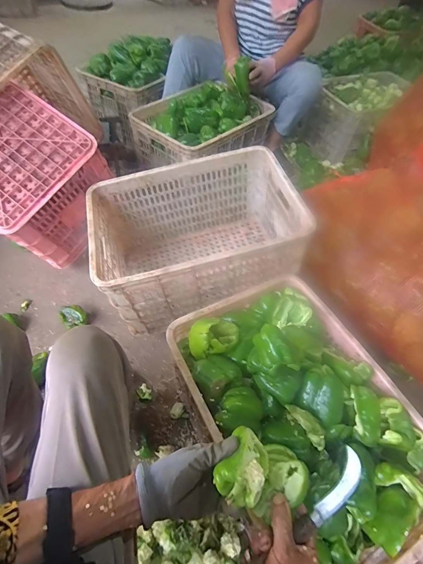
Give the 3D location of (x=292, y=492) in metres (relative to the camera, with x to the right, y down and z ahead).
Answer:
(0.101, 0.265, 0.387)

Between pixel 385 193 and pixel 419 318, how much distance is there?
20.10 inches

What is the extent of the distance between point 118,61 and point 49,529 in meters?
1.859

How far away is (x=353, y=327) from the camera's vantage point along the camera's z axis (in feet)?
3.214

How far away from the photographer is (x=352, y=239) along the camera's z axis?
1.007 meters

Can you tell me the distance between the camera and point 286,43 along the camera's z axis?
1.341m

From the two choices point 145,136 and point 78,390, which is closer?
point 78,390

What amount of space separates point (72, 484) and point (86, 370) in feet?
0.423

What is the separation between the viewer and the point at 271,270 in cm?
84.1

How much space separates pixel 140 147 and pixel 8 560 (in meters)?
1.401

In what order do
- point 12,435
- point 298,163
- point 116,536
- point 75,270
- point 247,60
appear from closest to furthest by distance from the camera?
point 116,536
point 12,435
point 75,270
point 247,60
point 298,163

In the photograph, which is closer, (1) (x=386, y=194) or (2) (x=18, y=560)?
(2) (x=18, y=560)

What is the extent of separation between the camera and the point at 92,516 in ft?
1.044

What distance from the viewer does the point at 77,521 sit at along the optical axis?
312mm

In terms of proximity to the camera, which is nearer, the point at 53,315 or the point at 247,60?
the point at 53,315

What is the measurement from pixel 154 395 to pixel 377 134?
5.581 ft

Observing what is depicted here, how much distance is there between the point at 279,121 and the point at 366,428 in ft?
4.759

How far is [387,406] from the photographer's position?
579mm

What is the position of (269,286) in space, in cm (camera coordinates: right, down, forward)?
(14.6, 1.1, 77.7)

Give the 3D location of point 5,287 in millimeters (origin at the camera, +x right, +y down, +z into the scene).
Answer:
(-767, 22, 1145)

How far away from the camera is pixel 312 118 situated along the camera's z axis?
1.907 metres

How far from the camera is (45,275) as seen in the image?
3.810 ft

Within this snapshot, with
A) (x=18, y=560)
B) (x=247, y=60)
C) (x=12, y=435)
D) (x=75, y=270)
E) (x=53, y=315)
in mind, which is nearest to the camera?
(x=18, y=560)
